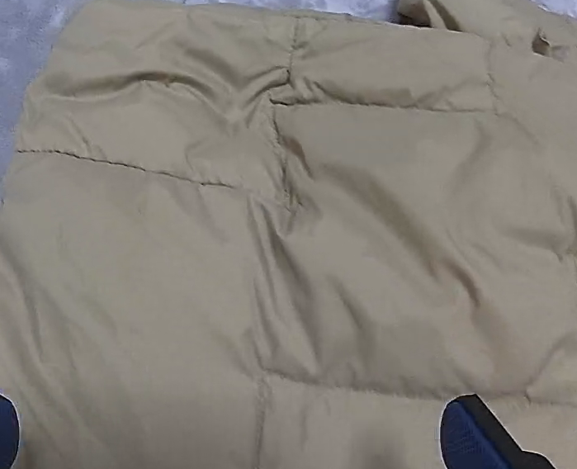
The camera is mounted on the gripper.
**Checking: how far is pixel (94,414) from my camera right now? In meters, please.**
0.14m

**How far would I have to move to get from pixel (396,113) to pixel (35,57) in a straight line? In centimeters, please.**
18cm

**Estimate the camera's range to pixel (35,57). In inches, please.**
9in

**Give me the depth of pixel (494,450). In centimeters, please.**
9cm

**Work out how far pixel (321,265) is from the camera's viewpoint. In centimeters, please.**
16cm

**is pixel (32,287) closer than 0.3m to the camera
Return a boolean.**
true

